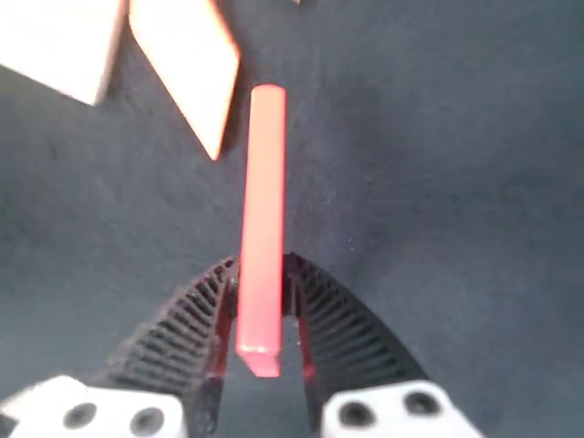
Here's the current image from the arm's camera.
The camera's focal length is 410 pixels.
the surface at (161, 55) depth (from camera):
137 mm
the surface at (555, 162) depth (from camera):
153 mm
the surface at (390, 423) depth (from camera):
73 mm
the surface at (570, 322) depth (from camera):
185 mm
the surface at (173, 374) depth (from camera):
84 mm
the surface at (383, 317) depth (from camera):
188 mm
